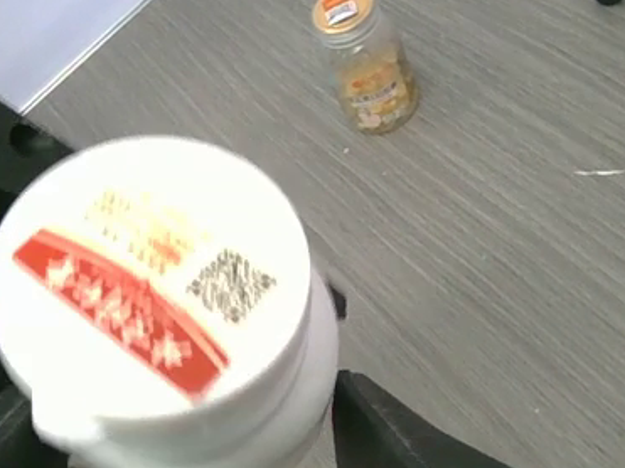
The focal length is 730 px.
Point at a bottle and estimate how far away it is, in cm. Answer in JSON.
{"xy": [378, 96], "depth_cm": 46.5}
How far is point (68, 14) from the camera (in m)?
0.725
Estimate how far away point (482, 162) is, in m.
0.452
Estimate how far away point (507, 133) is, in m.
0.453
